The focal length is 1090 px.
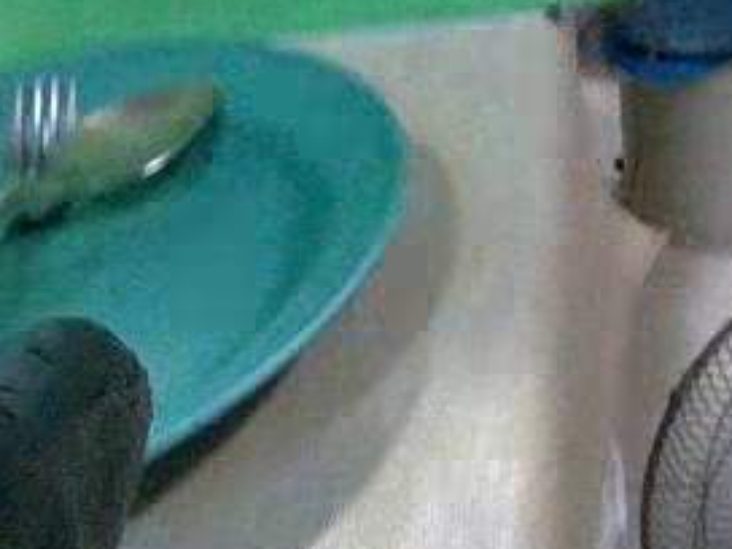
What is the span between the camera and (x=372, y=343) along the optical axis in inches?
10.93

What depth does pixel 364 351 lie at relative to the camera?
0.276 m

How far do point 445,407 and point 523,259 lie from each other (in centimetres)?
6.0

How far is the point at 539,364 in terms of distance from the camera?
264 mm

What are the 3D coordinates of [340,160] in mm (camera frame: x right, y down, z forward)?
(-7, -32, 307)

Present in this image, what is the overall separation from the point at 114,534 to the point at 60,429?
1.4 cm

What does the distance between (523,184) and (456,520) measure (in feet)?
0.432

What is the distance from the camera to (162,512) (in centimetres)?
24.4

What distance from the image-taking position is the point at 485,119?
369 mm

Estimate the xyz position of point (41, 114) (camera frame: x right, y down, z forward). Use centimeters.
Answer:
(-10.8, -5.3, 37.4)

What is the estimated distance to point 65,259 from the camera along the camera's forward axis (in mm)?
324

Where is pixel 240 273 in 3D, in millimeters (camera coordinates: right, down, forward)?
(-33, 0, 300)

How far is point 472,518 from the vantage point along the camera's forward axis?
226 mm

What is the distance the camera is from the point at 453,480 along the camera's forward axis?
236 mm

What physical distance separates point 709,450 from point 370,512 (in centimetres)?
48.9

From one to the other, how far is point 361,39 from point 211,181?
0.451 ft

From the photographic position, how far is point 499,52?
414mm

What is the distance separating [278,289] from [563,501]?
3.68 inches
